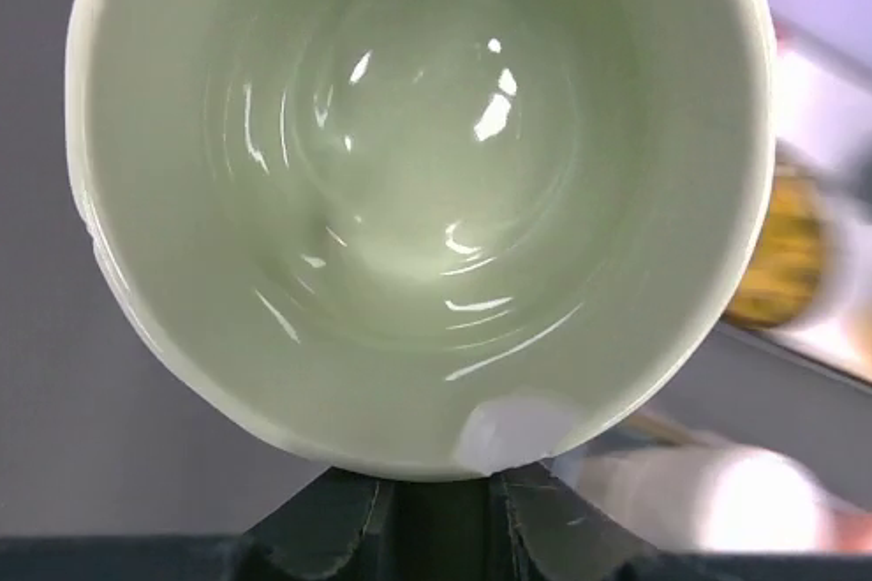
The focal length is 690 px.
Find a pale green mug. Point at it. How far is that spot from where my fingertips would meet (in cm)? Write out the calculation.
Where the fingertips would meet: at (444, 421), depth ≈ 14.9 cm
Pale green mug: at (421, 173), depth ≈ 13.5 cm
Ahead = object depth − fingertip depth = 13.5 − 14.9 = -1.4 cm
Right of the fingertips ≈ -0.5 cm
Down from the fingertips ≈ -5.0 cm
Distance = √(ahead² + right² + down²) = √((-1.4)² + (-0.5)² + (-5.0)²) = 5.2 cm
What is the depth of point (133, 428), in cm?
35.9
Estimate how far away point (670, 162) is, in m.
0.115
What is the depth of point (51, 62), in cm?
38.9
